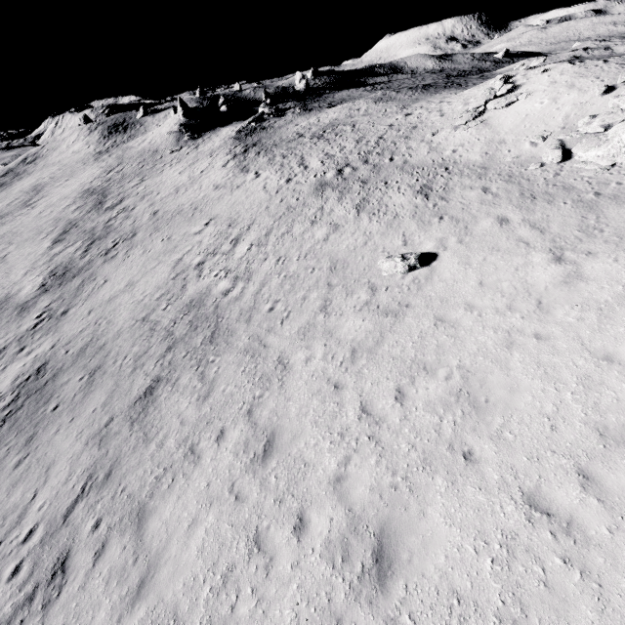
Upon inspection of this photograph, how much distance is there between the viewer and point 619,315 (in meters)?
8.27

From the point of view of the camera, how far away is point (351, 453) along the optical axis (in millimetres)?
8195

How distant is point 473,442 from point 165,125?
66841mm

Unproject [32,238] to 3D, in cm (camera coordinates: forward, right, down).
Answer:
(3284, -2941, -775)

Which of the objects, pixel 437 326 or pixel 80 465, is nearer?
pixel 437 326

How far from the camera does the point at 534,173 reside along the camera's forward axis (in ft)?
49.3

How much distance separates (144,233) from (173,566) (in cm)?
2492

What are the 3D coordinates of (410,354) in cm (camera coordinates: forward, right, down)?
(994, 312, 135)

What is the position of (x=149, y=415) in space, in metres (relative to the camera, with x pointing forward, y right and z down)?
(12.18, -6.34, 4.02)

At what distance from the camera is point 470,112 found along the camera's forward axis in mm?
21500

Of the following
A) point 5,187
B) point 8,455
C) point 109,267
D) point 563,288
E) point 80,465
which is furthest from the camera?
point 5,187

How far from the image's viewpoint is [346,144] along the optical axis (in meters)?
28.1

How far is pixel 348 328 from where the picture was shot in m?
12.0

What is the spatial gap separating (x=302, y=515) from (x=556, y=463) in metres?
5.61

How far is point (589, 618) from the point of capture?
4.71m

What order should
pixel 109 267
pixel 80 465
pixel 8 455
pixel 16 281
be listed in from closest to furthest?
pixel 80 465, pixel 8 455, pixel 109 267, pixel 16 281

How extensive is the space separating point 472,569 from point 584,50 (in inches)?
1352

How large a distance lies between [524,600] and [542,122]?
70.3 ft

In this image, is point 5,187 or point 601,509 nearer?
point 601,509

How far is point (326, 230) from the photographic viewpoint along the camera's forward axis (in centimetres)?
1836

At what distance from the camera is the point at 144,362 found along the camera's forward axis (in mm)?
14750

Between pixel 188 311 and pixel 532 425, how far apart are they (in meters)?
15.5

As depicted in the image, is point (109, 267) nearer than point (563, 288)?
No
